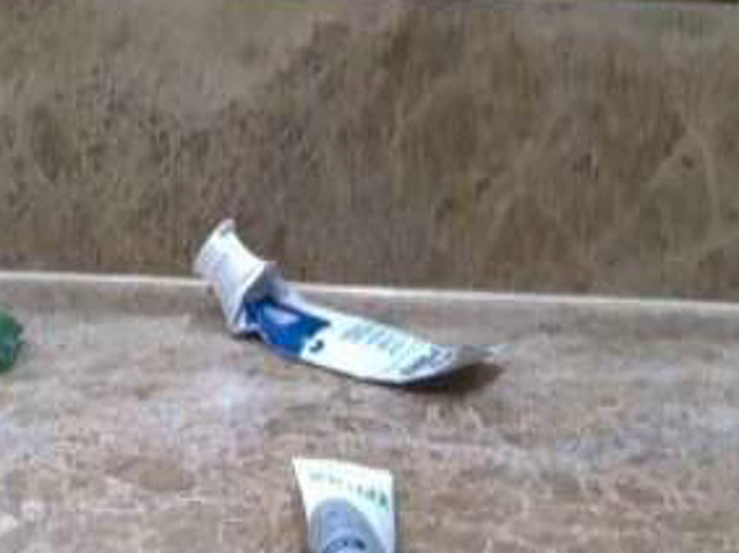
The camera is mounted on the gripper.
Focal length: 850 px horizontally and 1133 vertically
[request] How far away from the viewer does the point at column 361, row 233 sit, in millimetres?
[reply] 463 millimetres
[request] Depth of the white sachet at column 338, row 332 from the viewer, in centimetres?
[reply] 39.4 centimetres
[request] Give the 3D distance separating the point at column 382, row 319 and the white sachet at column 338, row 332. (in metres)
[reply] 0.047 metres
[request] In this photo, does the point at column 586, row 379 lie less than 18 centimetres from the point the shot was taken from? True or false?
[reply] false
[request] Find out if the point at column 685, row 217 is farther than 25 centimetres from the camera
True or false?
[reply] true
